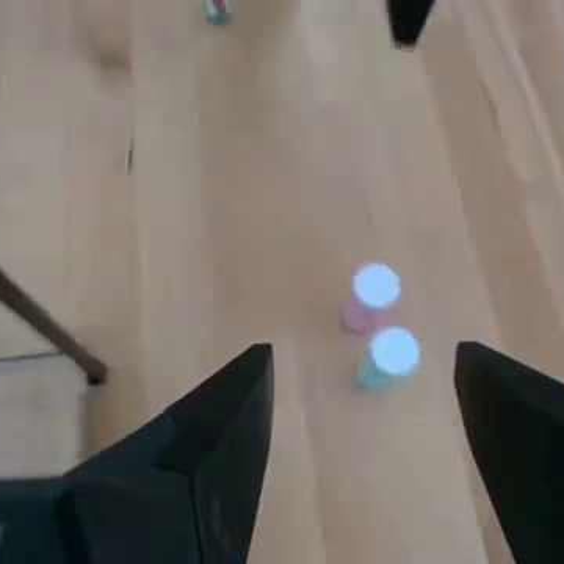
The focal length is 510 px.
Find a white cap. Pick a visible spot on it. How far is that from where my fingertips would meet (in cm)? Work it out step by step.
Where the fingertips would meet: at (371, 365), depth ≈ 10.9 cm
White cap: at (394, 342), depth ≈ 27.3 cm
Ahead = object depth − fingertip depth = 27.3 − 10.9 = 16.4 cm
Right of the fingertips ≈ 2.8 cm
Down from the fingertips ≈ 1.5 cm
Straight-line distance = √(ahead² + right² + down²) = √(16.4² + 2.8² + 1.5²) = 16.7 cm
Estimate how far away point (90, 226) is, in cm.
34.3
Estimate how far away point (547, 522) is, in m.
0.076
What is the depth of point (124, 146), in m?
0.369
